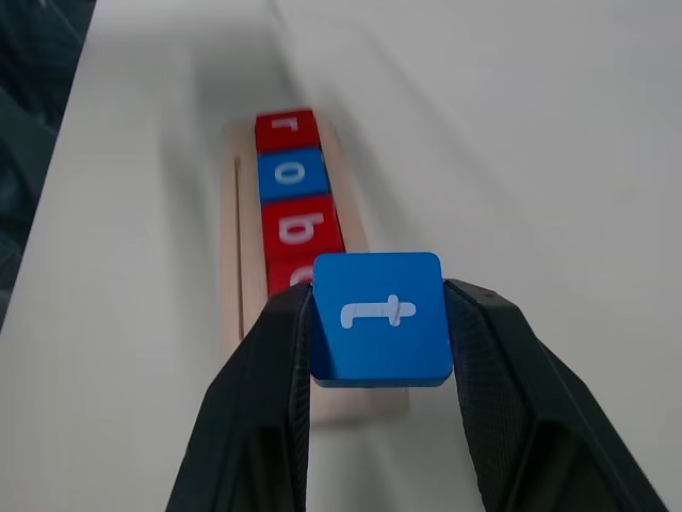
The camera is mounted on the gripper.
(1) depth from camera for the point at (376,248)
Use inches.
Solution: Approximately 7.2 in.
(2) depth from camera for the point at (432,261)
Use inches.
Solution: Approximately 4.0 in.
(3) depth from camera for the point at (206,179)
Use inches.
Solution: Approximately 8.3 in.
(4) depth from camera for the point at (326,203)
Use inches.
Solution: Approximately 7.3 in.
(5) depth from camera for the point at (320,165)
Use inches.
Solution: Approximately 7.9 in.
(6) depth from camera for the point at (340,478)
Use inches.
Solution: Approximately 5.1 in.
